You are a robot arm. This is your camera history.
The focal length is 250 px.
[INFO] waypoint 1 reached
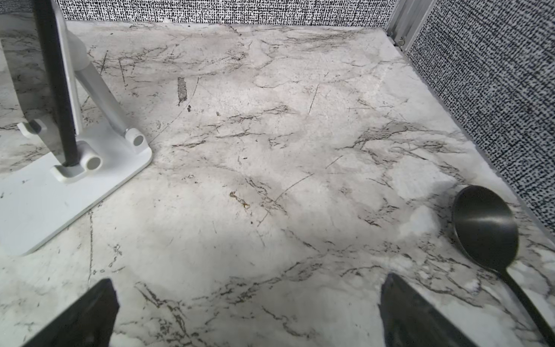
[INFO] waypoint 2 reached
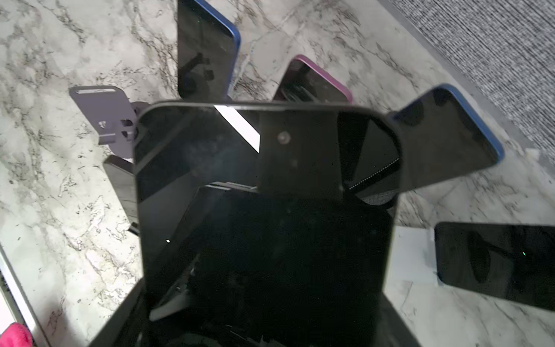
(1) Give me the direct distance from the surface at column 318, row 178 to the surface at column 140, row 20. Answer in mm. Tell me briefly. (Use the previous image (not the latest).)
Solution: It's about 368 millimeters.
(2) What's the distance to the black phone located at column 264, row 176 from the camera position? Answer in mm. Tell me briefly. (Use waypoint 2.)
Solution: That's 68 millimeters.
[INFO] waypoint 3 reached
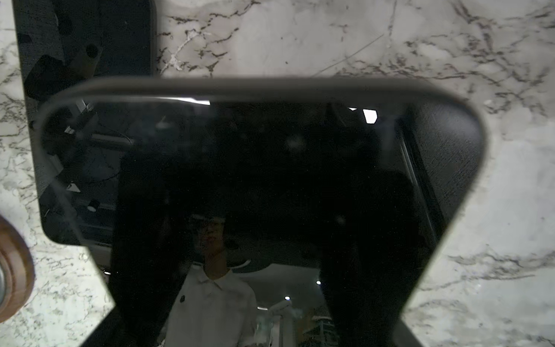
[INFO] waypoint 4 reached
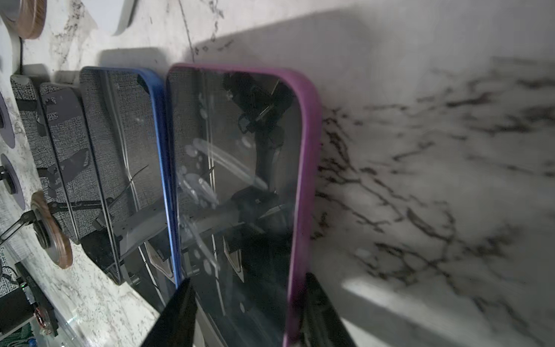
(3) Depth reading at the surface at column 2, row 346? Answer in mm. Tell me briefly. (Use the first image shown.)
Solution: Somewhere near 122 millimeters.
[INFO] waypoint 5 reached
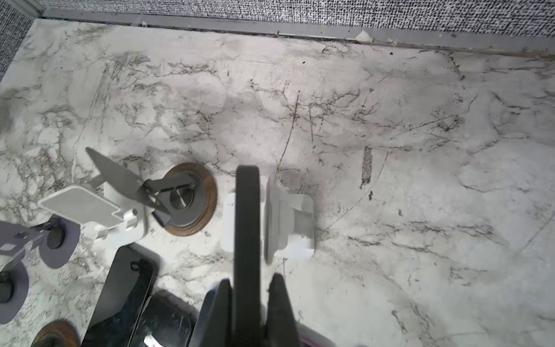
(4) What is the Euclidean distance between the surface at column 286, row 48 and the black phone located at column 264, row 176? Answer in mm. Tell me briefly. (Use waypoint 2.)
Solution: My estimate is 410 millimeters.
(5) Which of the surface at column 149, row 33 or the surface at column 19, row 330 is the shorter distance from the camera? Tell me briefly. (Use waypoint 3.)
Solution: The surface at column 149, row 33 is closer.
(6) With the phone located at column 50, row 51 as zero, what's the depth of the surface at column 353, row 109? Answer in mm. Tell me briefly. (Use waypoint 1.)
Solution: Roughly 182 millimeters farther from the camera.
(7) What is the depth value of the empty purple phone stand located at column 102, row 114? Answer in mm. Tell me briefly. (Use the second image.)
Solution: 268 millimeters, roughly.
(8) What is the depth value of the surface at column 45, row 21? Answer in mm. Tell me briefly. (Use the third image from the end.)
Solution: About 106 millimeters.
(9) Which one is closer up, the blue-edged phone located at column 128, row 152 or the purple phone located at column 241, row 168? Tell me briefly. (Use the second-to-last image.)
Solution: Pretty sure it's the purple phone.
